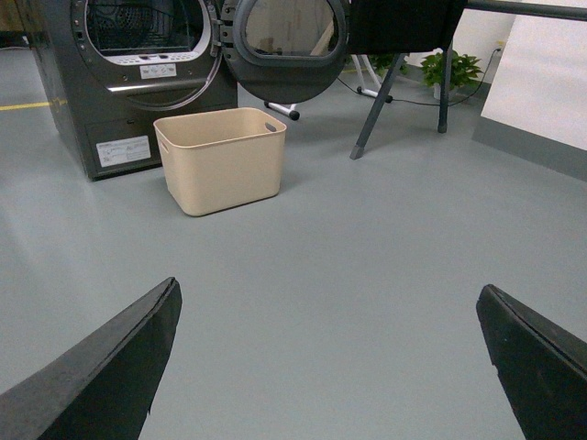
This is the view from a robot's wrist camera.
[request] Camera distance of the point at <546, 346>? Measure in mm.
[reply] 76 mm
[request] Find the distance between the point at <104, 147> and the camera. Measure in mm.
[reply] 1173 mm
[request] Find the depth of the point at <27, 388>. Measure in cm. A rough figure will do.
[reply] 6 cm
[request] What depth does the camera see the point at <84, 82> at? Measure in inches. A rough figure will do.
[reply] 42 in
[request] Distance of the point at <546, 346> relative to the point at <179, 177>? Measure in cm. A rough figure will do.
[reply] 104 cm
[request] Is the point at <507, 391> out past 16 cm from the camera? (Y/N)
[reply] N
